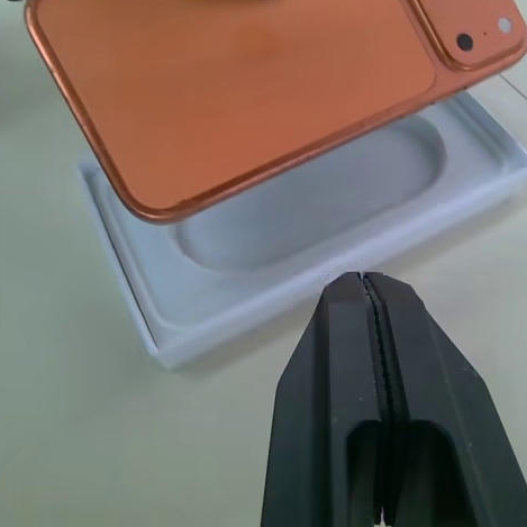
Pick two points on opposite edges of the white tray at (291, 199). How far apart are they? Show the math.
Real size ≈ 19.9 cm
Endpoints: (116, 270), (493, 119)
Size in the image = sqrt((493 - 116)^2 + (270 - 119)^2) = 406 px
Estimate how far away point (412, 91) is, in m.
0.15
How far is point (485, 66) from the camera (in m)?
0.16
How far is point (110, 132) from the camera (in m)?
0.13
